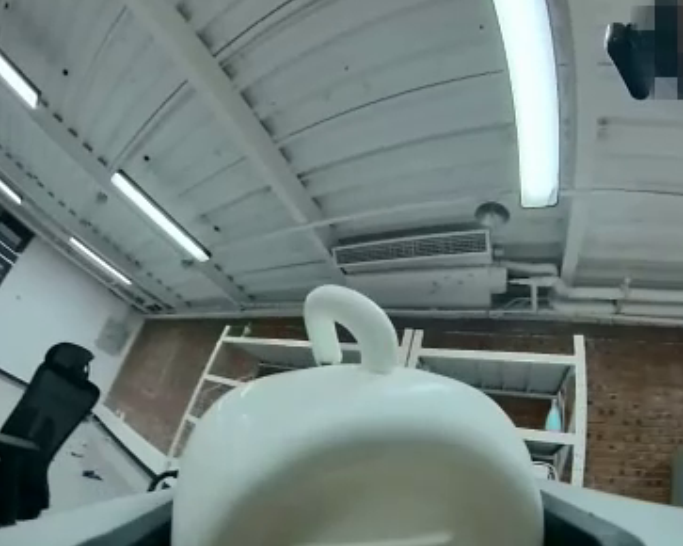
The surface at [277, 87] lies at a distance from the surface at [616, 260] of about 2.63 metres.
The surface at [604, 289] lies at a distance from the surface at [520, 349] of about 0.76 metres.
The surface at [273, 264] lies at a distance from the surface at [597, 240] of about 3.05 metres.
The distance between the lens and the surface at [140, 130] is 2.18 metres.
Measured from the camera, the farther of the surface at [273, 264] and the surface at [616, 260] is the surface at [273, 264].
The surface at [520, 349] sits 1.91 metres from the camera.
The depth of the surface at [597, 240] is 1.65 metres.
